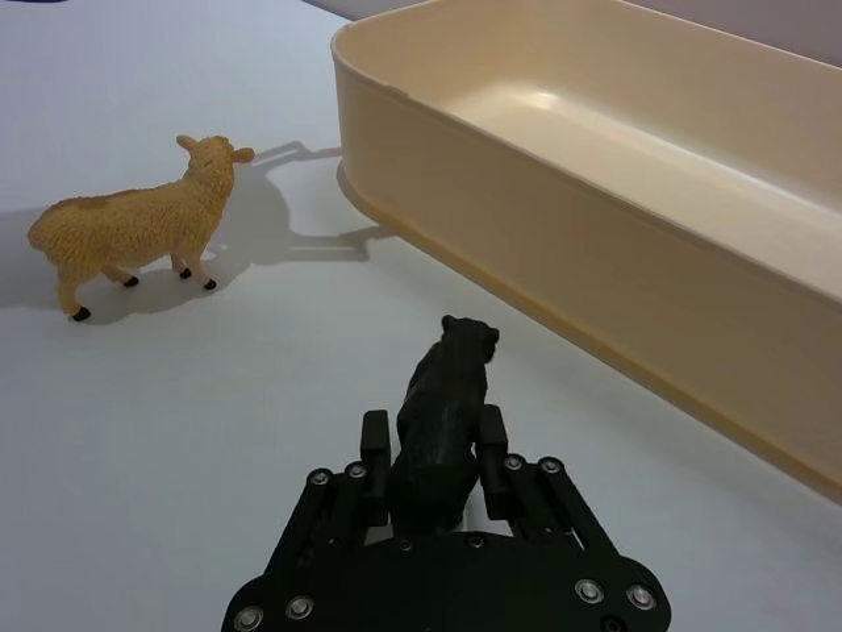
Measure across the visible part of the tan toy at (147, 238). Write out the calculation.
Physical span ≈ 7.9 cm
Edge pixels: (56, 288), (230, 194)
Span in the image = √((230 - 56)² + (288 - 194)²) = 198 px
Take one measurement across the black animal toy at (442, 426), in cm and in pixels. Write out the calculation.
Physical span ≈ 2.5 cm
Edge pixels: (398, 420), (477, 432)
Span in the image = √((477 - 398)² + (432 - 420)²) = 80 px
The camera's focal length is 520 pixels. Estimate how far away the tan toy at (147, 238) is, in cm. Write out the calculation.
Distance from the camera = focal length · physical span / span in the image = 520 · 7.9 / 198 = 20.7 cm
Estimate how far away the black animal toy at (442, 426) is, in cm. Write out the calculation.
Distance from the camera = focal length · physical span / span in the image = 520 · 2.5 / 80 = 16.2 cm
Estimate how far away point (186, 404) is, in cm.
20.3
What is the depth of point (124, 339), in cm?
22.1
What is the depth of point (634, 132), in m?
0.393
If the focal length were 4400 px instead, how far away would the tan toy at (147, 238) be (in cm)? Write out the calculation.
Distance from the camera = focal length · physical span / span in the image = 4400 · 7.9 / 198 = 175.6 cm
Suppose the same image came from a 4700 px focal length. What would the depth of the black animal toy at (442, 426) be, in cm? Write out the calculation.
Distance from the camera = focal length · physical span / span in the image = 4700 · 2.5 / 80 = 146.9 cm
